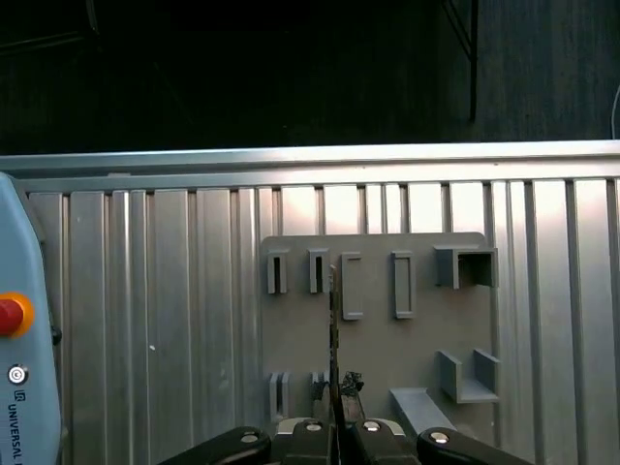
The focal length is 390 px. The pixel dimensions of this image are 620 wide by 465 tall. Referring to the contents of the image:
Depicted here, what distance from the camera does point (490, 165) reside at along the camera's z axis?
0.361 metres

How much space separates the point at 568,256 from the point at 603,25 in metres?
1.278

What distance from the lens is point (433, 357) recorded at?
34.7 cm

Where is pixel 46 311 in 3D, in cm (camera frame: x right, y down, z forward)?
(-22.1, 6.2, 32.0)

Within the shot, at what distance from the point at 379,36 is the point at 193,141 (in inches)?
26.00

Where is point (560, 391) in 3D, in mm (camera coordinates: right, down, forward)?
(234, 144, 353)

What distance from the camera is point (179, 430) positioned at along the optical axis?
1.155 ft

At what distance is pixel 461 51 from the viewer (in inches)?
46.49

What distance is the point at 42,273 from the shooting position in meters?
0.320

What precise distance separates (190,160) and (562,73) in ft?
4.259

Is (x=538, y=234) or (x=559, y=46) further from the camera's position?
(x=559, y=46)

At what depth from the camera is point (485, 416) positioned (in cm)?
34.9

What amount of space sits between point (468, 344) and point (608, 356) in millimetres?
136

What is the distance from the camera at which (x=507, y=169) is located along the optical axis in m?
0.361

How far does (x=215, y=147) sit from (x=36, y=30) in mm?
668

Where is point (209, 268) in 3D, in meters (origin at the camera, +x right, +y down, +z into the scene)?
(-0.091, 0.029, 0.356)

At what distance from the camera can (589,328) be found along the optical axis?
35.6 cm

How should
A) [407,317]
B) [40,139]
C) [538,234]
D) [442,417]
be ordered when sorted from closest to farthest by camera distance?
[442,417] → [407,317] → [538,234] → [40,139]

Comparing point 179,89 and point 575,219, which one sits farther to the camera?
point 179,89

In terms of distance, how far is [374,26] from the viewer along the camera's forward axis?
3.888 feet

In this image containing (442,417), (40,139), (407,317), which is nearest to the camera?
(442,417)

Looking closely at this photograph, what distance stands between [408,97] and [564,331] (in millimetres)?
968
